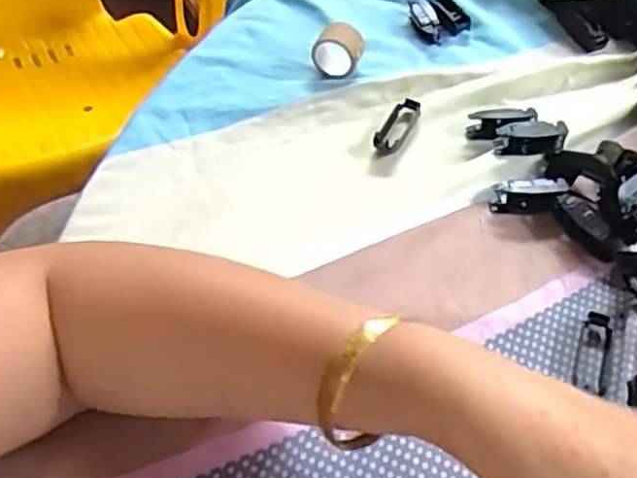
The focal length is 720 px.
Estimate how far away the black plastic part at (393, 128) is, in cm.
48.8
